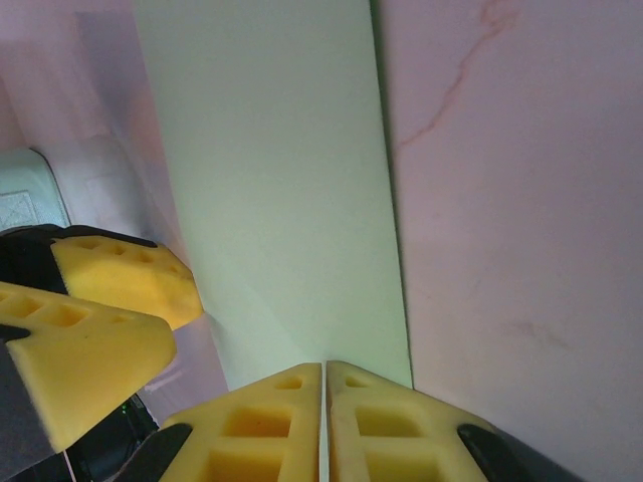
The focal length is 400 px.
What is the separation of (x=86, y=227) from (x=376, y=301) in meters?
0.15

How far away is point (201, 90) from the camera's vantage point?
3.90 inches

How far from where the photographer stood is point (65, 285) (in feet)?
0.52

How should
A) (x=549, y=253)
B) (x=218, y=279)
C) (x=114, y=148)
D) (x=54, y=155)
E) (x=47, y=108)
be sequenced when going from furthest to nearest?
(x=54, y=155)
(x=47, y=108)
(x=114, y=148)
(x=218, y=279)
(x=549, y=253)

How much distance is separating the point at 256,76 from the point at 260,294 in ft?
0.19

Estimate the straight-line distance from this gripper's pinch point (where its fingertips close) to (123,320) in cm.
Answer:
6.6

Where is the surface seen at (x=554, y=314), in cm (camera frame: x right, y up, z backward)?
(2.9, -0.9, -4.9)

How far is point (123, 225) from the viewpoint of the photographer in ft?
0.76

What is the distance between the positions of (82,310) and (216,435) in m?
0.08

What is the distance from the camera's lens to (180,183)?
132 mm

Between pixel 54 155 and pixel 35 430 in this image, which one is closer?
pixel 35 430

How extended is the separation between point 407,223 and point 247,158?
0.05 metres

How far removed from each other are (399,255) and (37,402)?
102mm

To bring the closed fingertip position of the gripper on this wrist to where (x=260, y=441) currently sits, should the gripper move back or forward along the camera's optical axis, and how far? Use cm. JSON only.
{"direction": "back", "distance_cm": 3.4}

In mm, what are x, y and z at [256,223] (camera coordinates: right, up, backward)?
(-16, 4, -99)

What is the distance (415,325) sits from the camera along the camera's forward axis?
0.222 feet

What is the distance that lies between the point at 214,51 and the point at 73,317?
87 mm

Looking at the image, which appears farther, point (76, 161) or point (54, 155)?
point (54, 155)

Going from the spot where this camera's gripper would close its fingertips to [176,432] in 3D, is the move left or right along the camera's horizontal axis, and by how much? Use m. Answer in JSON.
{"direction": "left", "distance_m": 0.024}

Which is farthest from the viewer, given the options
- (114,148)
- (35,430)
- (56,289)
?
(114,148)

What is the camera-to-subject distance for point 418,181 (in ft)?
0.19

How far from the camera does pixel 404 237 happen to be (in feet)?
0.21

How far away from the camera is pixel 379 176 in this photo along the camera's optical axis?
0.205ft

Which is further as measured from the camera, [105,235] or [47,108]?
[47,108]

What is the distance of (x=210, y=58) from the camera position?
0.09m

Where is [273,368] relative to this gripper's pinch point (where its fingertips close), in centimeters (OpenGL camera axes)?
(-1.6, -0.6, -2.8)

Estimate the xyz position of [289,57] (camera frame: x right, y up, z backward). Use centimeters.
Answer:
(-0.5, 3.2, -7.0)
